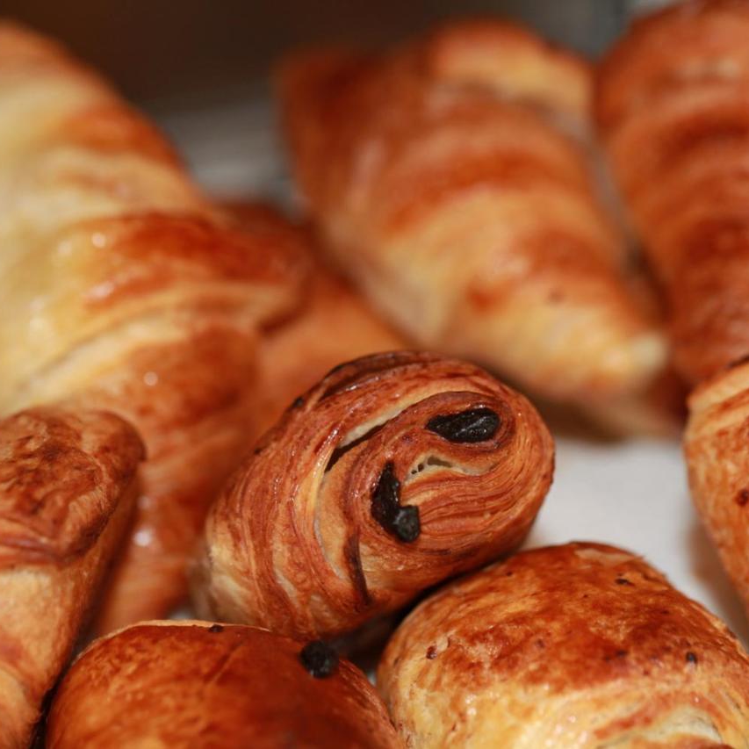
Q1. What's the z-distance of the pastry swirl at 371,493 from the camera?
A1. Roughly 24.5 centimetres.

